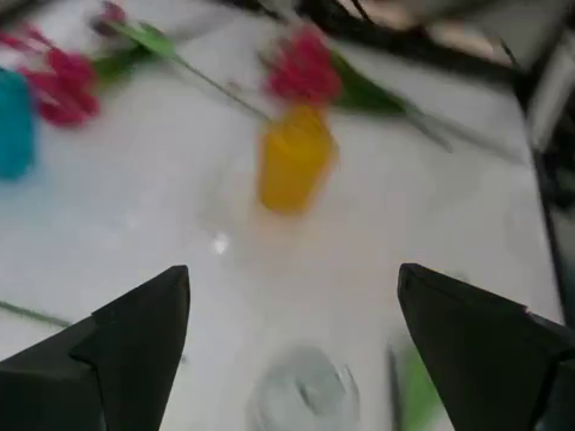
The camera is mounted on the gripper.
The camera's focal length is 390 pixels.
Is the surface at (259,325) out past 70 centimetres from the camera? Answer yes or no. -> no
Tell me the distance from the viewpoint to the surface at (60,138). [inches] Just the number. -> 15.6
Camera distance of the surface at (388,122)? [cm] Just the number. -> 53.5
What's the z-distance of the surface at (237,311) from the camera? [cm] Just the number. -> 32.7
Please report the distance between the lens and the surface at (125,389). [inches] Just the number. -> 2.7
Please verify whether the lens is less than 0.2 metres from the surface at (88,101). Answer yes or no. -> no
